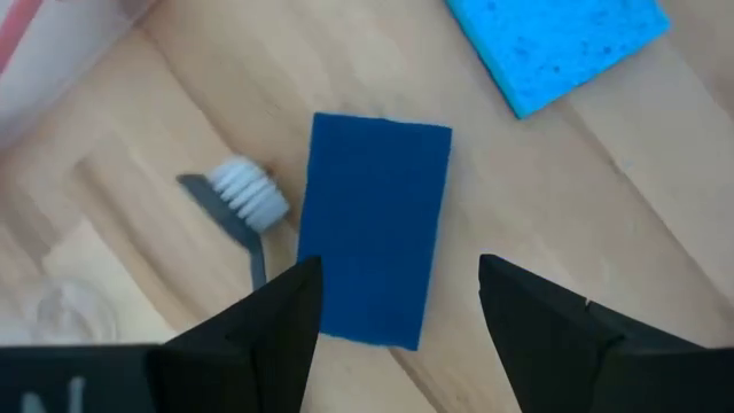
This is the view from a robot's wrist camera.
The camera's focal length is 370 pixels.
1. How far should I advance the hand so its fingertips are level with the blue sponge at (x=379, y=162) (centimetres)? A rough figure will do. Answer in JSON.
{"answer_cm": 7}
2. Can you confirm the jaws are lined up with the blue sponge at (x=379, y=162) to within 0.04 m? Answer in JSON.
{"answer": true}
